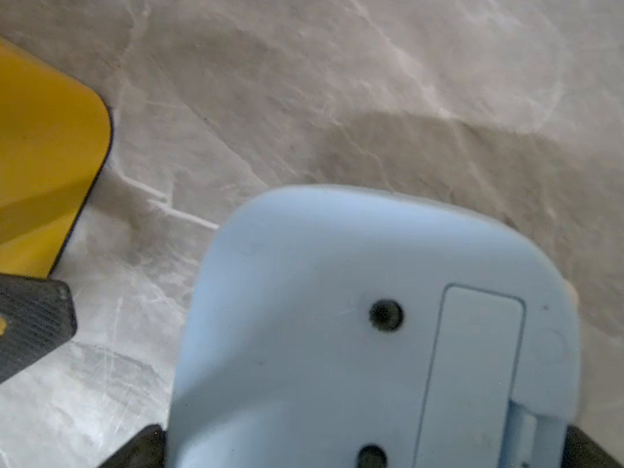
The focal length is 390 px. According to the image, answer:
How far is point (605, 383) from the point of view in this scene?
105 mm

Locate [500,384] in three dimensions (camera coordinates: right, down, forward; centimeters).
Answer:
(3.8, 2.8, 7.5)

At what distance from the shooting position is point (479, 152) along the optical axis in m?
0.12

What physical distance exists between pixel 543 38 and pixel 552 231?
0.185 ft

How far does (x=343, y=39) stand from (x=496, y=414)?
0.371 ft

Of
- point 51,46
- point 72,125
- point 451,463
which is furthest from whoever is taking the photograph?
point 51,46

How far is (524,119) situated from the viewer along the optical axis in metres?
0.11

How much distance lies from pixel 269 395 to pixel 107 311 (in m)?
0.09

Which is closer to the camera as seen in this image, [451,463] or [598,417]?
[451,463]

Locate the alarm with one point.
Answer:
[316,391]

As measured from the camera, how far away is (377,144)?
126mm

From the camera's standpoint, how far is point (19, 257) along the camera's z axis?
0.463 feet

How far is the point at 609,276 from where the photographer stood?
0.345 ft

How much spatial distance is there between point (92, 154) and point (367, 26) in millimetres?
104

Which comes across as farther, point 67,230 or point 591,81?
point 67,230

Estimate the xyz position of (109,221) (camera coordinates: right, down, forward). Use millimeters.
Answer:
(-72, -4, 151)

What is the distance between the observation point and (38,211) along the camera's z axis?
0.456ft

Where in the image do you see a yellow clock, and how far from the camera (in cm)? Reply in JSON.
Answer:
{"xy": [6, 171], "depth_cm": 12.5}

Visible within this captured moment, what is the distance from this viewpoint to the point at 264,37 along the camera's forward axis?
0.14m
